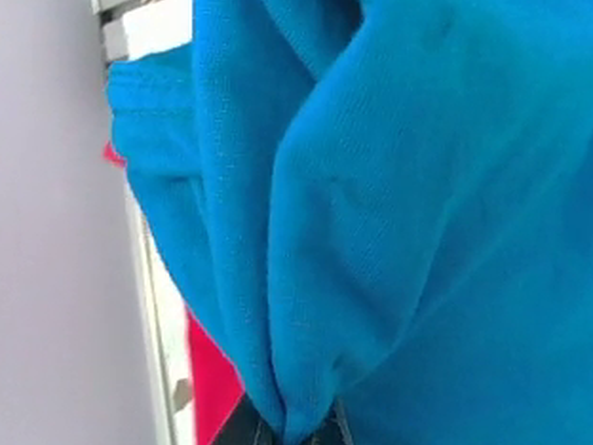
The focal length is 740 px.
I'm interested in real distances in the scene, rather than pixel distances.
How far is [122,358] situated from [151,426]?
0.132ft

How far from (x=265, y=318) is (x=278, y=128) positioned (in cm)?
2.9

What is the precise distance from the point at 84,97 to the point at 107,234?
78mm

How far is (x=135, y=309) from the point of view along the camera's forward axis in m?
0.408

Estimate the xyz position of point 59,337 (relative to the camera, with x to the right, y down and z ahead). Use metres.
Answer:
(-0.122, 0.060, 0.385)

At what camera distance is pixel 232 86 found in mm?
112

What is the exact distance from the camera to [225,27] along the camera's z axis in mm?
112

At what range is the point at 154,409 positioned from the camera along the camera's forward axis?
0.397 metres

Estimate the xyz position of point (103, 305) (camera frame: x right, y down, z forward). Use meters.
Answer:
(-0.105, 0.046, 0.406)

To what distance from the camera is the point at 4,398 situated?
0.354 m

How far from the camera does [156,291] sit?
1.302ft

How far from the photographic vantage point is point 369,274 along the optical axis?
0.122m

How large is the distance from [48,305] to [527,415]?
28.9 centimetres

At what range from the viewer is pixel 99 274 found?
408mm

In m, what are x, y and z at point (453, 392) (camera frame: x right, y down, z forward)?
(0.032, 0.035, 0.148)

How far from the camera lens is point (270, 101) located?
0.378 feet
